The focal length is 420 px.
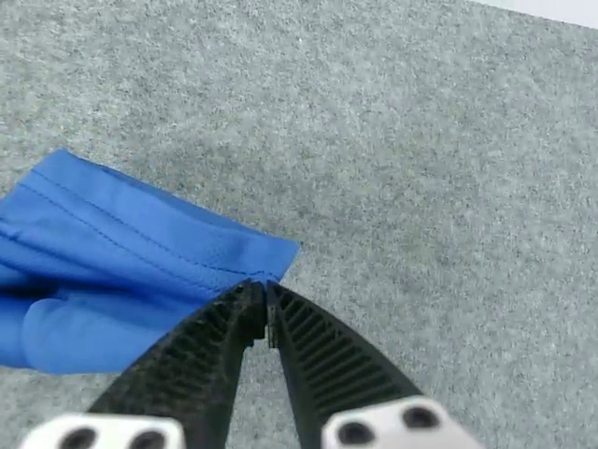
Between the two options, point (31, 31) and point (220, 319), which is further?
point (31, 31)

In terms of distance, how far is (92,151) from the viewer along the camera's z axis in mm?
252

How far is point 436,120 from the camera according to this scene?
11.70 inches

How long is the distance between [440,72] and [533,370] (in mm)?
214

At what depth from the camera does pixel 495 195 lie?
0.979 feet

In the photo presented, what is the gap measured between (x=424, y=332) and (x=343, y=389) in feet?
0.646

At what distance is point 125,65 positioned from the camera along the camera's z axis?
262mm

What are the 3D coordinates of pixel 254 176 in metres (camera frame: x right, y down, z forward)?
(-0.024, -0.027, 0.266)

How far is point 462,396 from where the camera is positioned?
26.8cm

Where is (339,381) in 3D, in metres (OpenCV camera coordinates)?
(0.010, 0.035, 0.092)

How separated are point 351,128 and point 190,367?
0.718 feet

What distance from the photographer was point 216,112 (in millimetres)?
267

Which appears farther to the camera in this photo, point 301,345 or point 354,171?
point 354,171

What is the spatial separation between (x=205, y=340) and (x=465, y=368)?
220mm

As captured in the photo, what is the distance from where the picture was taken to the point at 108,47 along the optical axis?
0.262 metres

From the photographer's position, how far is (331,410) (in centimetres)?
8.4

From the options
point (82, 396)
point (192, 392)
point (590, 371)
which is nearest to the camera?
point (192, 392)

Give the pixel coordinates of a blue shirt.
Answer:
(122, 247)
